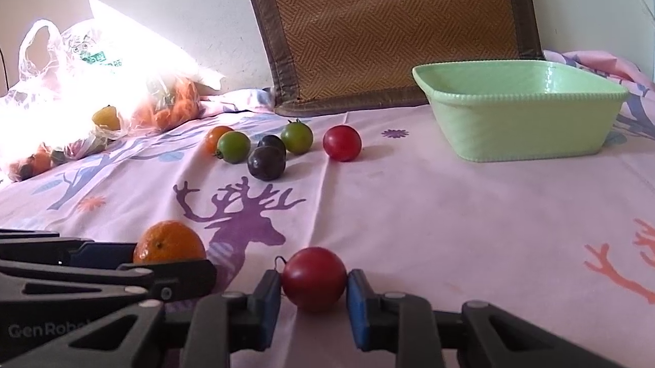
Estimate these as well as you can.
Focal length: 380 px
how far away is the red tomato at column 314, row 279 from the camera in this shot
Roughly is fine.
14 centimetres from the camera.
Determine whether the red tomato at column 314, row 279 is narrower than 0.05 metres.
Yes.
